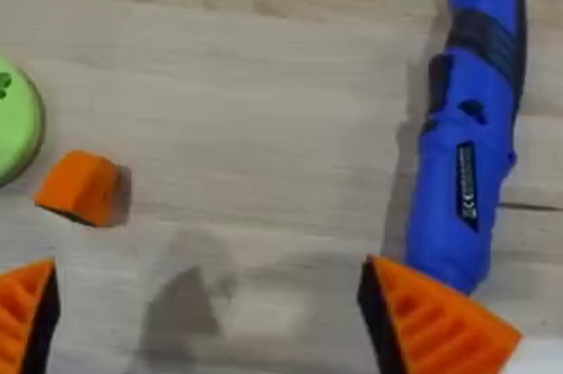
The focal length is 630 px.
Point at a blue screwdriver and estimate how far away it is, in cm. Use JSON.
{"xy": [467, 133], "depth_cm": 35.5}
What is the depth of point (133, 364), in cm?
39.5
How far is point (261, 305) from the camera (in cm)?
39.4
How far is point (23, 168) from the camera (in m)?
0.404
